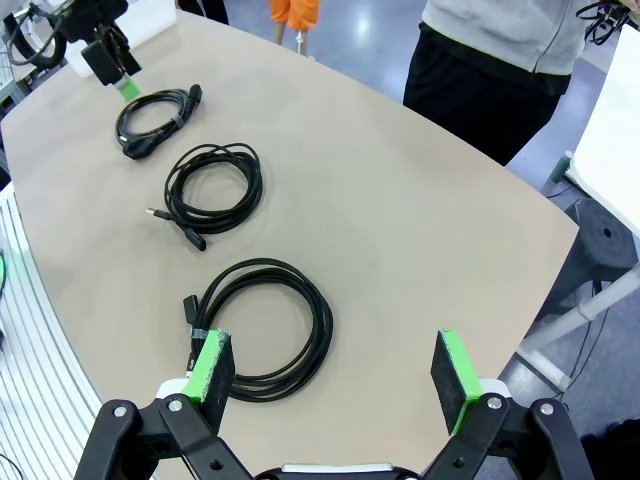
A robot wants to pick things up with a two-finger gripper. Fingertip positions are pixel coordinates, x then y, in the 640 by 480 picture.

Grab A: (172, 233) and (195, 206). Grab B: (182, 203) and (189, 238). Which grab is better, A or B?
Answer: A

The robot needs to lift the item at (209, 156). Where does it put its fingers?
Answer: [[146, 225], [191, 200]]

